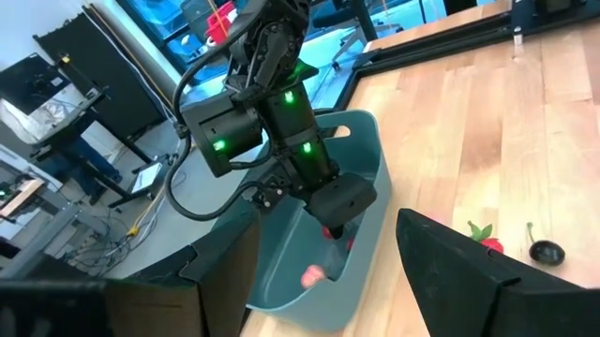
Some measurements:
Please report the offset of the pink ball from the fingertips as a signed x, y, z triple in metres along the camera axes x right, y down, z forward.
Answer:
[0.004, 0.106, 0.271]
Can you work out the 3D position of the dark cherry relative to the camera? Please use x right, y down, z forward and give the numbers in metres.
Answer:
[0.225, 0.075, 0.276]
